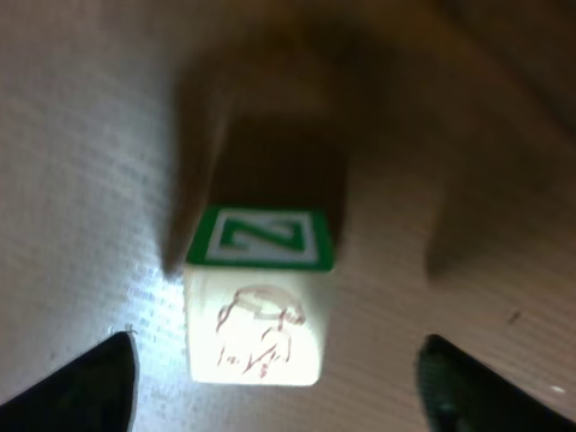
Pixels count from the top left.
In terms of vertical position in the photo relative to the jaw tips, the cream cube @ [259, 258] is further up.
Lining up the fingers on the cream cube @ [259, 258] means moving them 0.3 cm left and 3.1 cm up.
